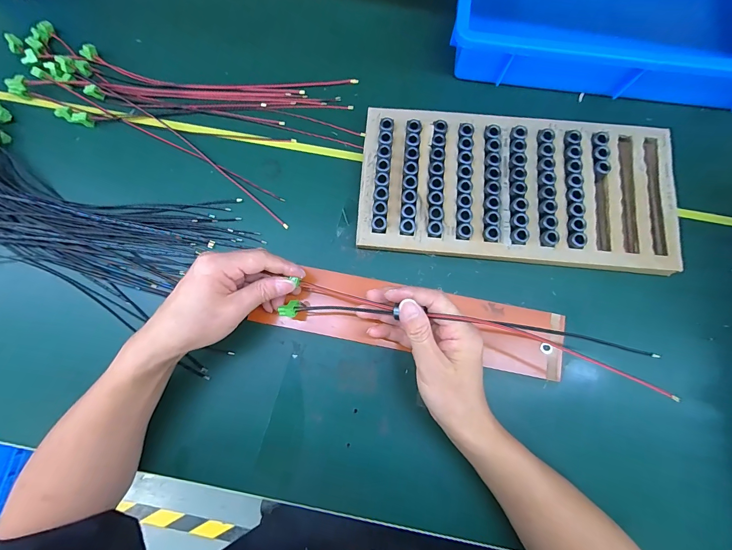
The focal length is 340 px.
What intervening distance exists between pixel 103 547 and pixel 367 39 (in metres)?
0.61

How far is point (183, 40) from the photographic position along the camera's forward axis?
0.46 metres

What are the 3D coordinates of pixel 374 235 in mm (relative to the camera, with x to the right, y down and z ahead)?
(10, -45, 387)

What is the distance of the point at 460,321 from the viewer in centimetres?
30.2

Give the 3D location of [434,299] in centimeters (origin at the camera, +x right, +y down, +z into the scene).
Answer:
(6.2, 2.1, 30.7)

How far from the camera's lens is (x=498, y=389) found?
37.6 cm

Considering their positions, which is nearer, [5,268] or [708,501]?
[708,501]

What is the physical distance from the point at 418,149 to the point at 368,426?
0.32 meters

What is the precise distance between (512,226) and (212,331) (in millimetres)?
330

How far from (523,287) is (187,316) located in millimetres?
352

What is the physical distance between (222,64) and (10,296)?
0.40 m

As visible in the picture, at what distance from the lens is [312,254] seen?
0.41 metres

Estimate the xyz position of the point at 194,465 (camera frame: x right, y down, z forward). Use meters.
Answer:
(-0.181, 0.201, 0.367)

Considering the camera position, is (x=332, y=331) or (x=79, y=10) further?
(x=79, y=10)

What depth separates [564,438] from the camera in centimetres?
36.8

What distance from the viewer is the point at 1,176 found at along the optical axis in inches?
16.24

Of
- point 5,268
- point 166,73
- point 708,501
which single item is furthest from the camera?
point 166,73

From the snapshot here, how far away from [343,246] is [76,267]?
0.32 meters

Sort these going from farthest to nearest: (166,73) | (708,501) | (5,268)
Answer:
(166,73), (5,268), (708,501)

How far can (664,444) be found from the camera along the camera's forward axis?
1.180 feet

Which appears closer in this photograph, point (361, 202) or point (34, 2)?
point (361, 202)

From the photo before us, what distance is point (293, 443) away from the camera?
36.8 centimetres

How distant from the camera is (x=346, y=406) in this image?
0.38m
